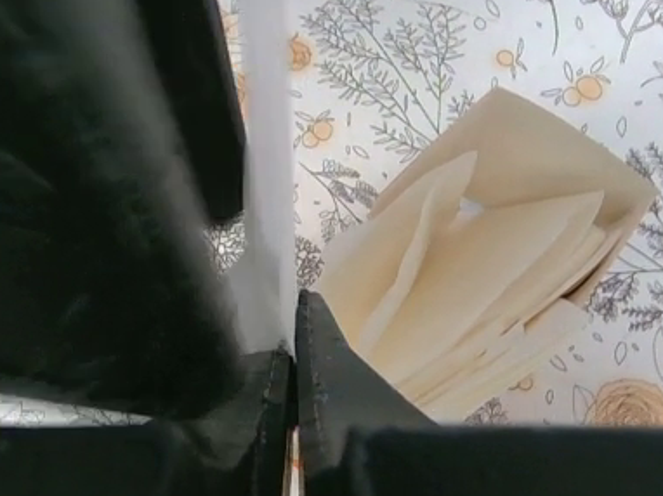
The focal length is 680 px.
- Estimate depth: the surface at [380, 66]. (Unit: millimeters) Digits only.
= 339
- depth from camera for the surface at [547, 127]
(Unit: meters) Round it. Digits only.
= 0.20
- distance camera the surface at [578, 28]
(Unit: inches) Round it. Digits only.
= 13
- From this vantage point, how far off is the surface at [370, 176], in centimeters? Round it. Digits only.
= 33
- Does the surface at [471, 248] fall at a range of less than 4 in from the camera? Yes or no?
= No
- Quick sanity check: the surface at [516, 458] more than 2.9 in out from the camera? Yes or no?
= No
